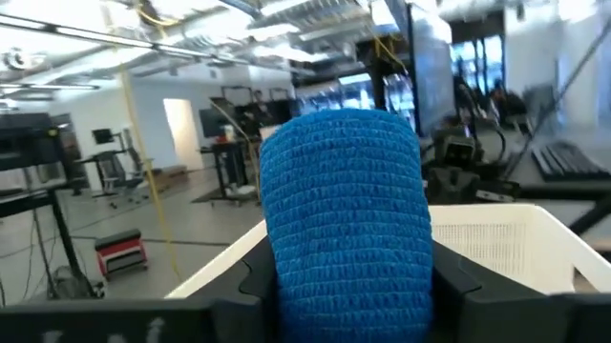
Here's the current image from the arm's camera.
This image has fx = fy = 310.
Depth reading at the blue wrap roll near (346, 221)? Reply in plain English. Maybe 7 cm.
For this image, determine the depth of the spot at (552, 21). Reply in plain English. I'd estimate 433 cm.
Camera distance of the spot at (235, 145)? Reply in plain English. Approximately 447 cm.
the spot at (497, 240) or the spot at (129, 203) nearer to camera
Reply in plain English. It's the spot at (497, 240).
camera to the spot at (183, 272) distance pls
Reply in plain English. The spot at (183, 272) sits about 268 cm away.
How far would I have to move to get from the blue wrap roll near (346, 221) to the spot at (235, 145) in a straight line? Reply in plain English. They're about 455 cm apart.
